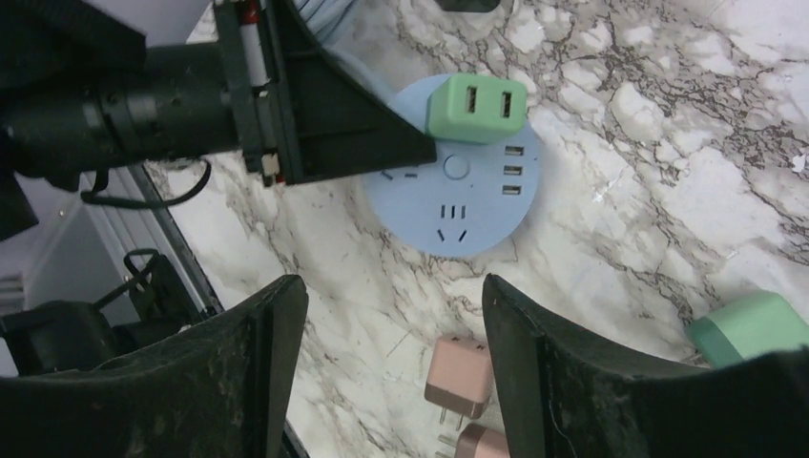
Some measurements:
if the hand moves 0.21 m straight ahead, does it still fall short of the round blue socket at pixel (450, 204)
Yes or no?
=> No.
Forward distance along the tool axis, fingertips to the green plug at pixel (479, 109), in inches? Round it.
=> 4
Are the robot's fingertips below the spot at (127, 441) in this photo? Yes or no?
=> No.
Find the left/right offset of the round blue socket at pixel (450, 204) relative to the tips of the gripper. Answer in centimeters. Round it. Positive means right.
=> 3
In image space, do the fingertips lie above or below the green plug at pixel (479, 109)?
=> Below.
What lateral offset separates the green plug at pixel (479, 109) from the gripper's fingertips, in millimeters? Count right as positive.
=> 40
